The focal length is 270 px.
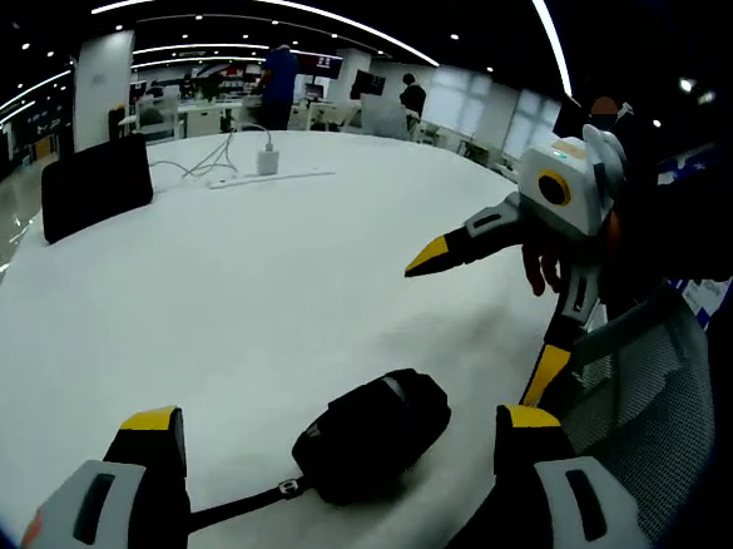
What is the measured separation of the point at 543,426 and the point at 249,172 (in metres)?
0.610

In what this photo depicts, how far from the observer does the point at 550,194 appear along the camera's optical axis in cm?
14.8

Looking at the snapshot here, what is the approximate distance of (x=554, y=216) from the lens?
0.516ft

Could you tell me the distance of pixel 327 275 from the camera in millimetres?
298

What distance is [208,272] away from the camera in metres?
0.253

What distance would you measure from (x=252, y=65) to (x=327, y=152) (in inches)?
231.84

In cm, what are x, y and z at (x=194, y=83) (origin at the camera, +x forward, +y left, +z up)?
(348.7, 336.7, 389.8)

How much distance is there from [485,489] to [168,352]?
0.276 m

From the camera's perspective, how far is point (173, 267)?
0.798ft

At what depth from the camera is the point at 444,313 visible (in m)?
0.291

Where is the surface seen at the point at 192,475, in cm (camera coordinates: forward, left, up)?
(10.5, 10.9, -12.8)

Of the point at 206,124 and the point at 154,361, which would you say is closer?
the point at 154,361

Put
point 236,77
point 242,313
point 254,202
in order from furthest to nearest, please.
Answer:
point 236,77 → point 254,202 → point 242,313

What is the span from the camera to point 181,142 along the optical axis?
0.681 meters

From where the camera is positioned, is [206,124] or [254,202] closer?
[254,202]

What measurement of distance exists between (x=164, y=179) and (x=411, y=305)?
0.540 meters

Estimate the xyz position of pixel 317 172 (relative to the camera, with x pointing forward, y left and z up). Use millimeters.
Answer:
(590, 113, 241)

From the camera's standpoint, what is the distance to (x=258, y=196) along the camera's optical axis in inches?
16.60

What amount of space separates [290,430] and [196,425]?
68 mm

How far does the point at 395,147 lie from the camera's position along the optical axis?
117.6 cm

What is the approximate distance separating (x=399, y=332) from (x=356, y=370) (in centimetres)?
6.3

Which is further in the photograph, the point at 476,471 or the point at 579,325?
the point at 476,471

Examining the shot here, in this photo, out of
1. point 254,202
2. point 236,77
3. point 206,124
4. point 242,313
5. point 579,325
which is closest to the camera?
point 579,325
